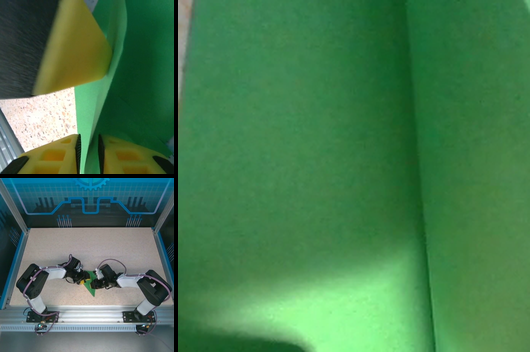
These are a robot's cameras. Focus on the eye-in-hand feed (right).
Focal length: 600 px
need distance the point at x=303, y=194 to the point at x=492, y=92
[cm] A rough figure will do.

Approx. 3 centimetres

need distance the green paper located at x=399, y=189 to the point at x=431, y=317
[cm] A rough figure will do.

Approx. 3 centimetres

need distance the point at x=485, y=139 to the point at x=187, y=142
[cm] A rough figure will do.

Approx. 4 centimetres

need distance the point at x=468, y=124 to the point at x=294, y=139
[cm] A rough figure will do.

Approx. 2 centimetres

